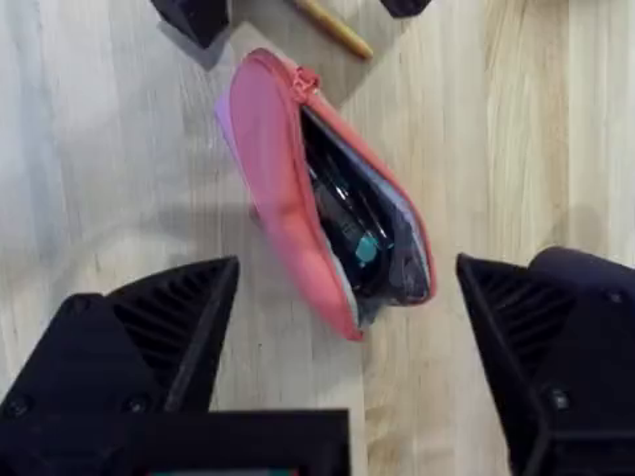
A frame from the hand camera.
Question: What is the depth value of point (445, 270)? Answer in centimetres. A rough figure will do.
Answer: 46

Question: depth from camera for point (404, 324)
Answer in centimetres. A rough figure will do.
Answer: 45

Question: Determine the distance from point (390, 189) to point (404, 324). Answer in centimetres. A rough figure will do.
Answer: 16

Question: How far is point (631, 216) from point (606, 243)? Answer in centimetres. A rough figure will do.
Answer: 4

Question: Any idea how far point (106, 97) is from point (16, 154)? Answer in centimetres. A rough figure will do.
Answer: 8

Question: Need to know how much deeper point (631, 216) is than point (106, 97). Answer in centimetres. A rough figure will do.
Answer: 12

